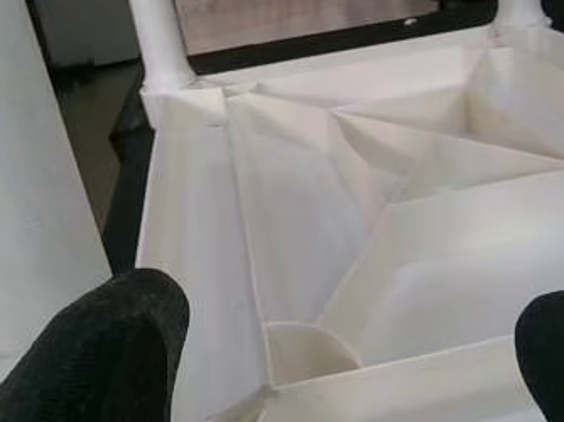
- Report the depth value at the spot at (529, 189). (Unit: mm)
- 302 millimeters
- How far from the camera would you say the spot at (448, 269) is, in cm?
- 30 centimeters
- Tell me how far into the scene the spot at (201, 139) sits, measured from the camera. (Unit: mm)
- 466 millimeters
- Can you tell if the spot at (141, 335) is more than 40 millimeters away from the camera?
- yes
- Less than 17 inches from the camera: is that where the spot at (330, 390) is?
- yes
